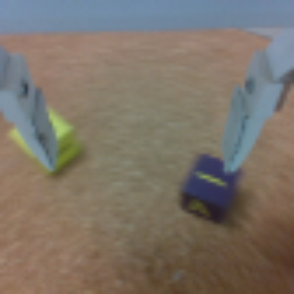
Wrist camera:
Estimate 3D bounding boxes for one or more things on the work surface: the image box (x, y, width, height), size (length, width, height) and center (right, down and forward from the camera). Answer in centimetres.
- dark purple cube: [182, 154, 60, 66]; [3.7, 3.4, 3.6]; [4.8, 3.3, 27.7] cm

